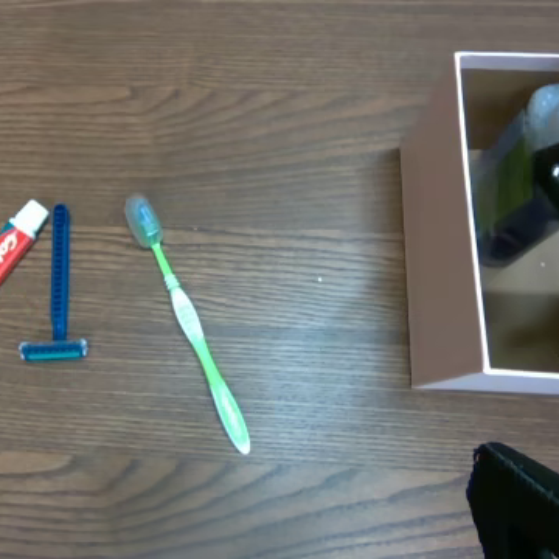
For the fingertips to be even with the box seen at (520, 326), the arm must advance 9 in.
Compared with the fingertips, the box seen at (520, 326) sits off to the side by 8 in to the right.
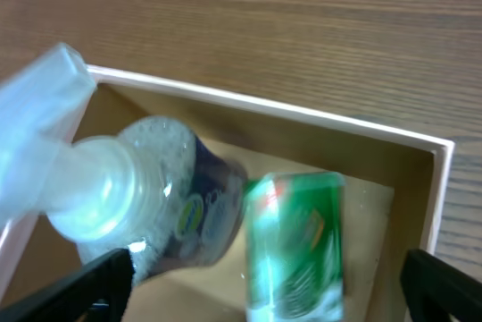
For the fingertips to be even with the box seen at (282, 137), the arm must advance 3 in.
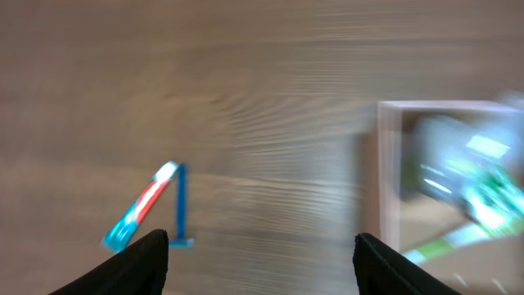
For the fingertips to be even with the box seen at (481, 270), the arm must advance 6 in.
